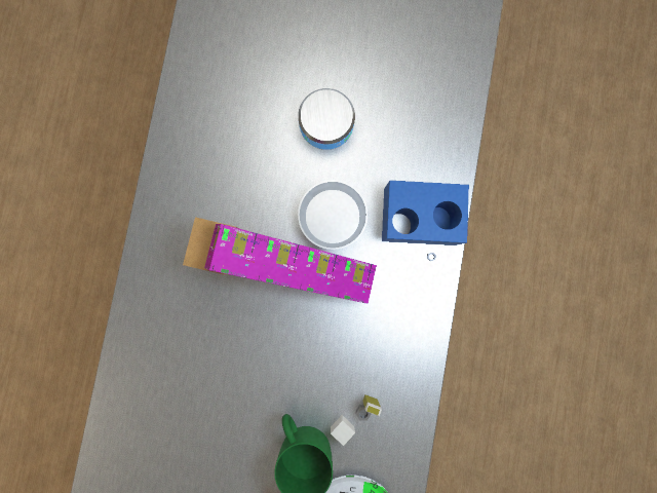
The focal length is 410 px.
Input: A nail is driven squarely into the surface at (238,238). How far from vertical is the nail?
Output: about 27°
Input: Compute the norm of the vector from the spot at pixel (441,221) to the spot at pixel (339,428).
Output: about 34.0 cm
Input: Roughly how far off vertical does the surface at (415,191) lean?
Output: about 90°
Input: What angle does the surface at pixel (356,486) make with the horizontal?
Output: about 1°
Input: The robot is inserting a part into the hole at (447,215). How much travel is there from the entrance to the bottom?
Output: about 5.4 cm
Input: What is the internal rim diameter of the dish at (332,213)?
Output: about 9.8 cm
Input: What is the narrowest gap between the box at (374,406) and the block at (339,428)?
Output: about 3.6 cm
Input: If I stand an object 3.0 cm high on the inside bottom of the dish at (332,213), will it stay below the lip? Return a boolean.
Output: false
